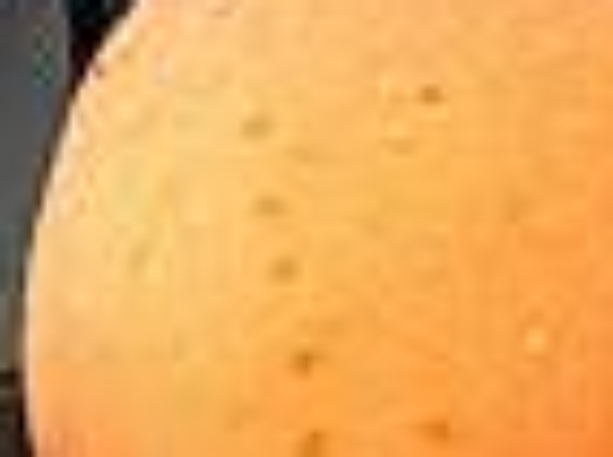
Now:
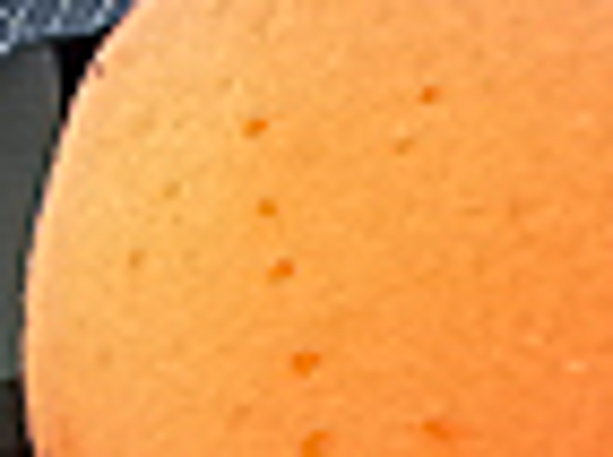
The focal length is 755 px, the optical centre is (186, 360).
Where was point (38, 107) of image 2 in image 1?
[45, 49]
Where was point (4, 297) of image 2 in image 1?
[2, 265]
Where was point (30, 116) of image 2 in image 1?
[34, 60]
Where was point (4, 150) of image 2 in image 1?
[7, 98]
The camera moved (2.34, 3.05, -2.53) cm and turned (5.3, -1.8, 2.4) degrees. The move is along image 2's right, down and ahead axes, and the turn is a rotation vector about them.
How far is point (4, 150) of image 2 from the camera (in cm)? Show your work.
Same point in image 1: (7, 98)
Lens distortion: small
Corrected for the turn = (7, 98) rotated by (-5.3, 1.8, -2.4) degrees = (27, 182)
Disparity in y = 182 − 150 = 32 px
Pixels from centre = 182 − 360 = -178 px
Depth = (focal length × move down − pixels from centre × move ahead) ÷ disparity = (755 × 3.05 − (-178) × (-2.53)) ÷ 32 = (2302.75 − 450.34) ÷ 32 = 1852.41 ÷ 32 = 57.9 cm
